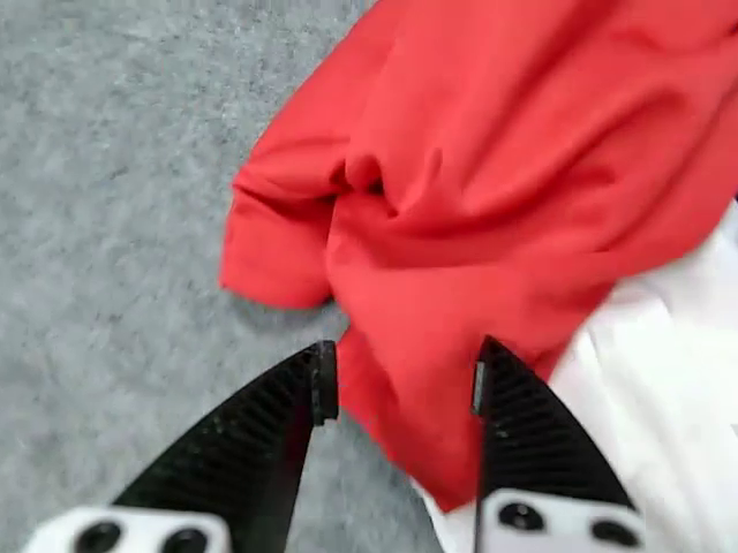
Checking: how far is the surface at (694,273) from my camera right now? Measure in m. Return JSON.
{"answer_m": 0.141}

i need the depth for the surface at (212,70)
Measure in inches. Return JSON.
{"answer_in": 8.0}

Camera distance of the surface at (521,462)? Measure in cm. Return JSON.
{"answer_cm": 8.8}

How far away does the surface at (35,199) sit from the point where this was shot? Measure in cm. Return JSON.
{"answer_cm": 20.2}

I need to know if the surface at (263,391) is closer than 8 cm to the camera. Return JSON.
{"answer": false}

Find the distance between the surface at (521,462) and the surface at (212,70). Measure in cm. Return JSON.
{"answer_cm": 17.9}

